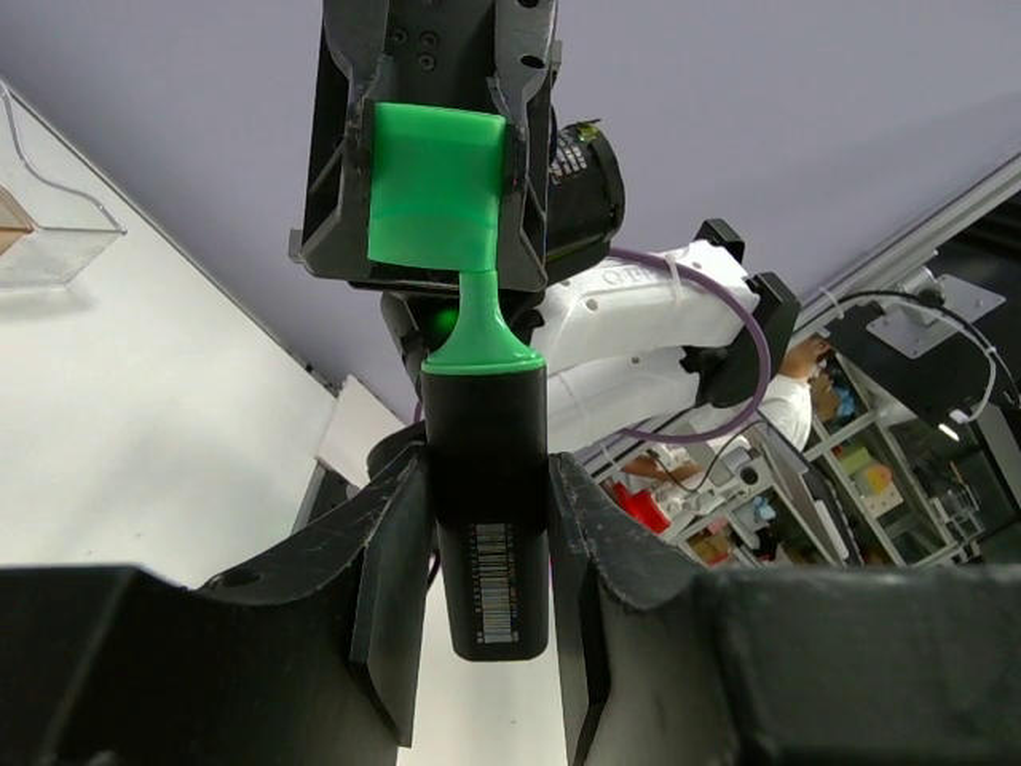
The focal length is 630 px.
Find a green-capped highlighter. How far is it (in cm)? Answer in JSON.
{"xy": [437, 158], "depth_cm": 12.1}
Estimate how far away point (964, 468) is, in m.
4.11
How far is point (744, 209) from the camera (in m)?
0.70
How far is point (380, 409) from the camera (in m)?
0.77
